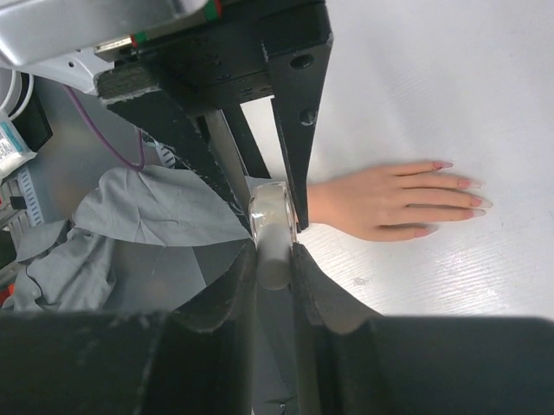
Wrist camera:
[request] From the camera's point of view, is the point at (187, 241) or the point at (2, 298) farther away?
[reply] point at (2, 298)
[request] How far from the camera would you say the point at (386, 259) is, in centimetres? A rough figure will do. Number only.
[reply] 41
[request] Figure out the depth difference between the point at (190, 213) and the closer point at (424, 83)
I need it in centimetres. A rough figure will do. Number only.
[reply] 9
[request] Find the distance between the point at (233, 42) and the camera. I need it in centimetres. A rough figure will do. Number only.
[reply] 11
[request] Depth to the point at (400, 388), please. I need it in centimetres. A rough figure will do. Number only.
[reply] 3
[request] Calculate the distance from the point at (190, 213) to the point at (424, 83). I need it in centimetres. A rough figure will do. Number only.
[reply] 34
